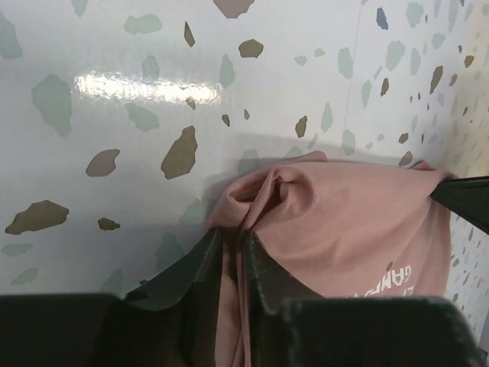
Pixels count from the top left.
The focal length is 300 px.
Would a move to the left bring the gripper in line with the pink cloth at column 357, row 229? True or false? false
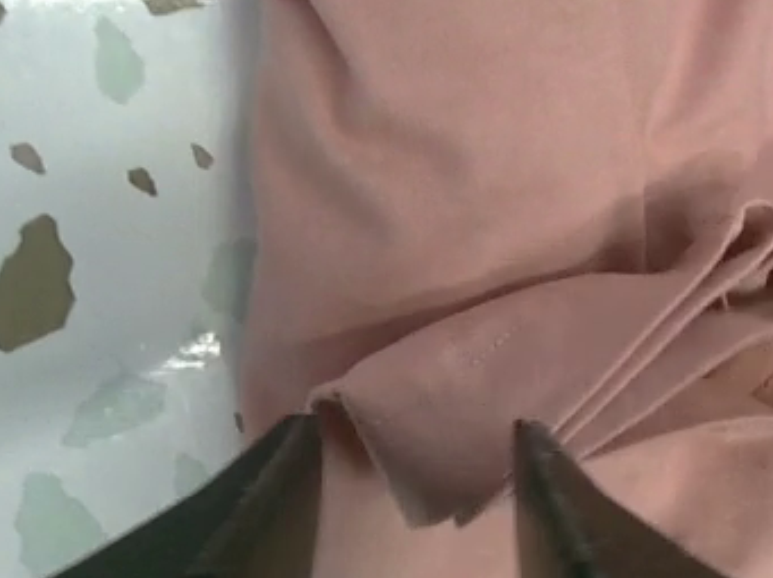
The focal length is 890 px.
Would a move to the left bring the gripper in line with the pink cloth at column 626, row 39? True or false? false
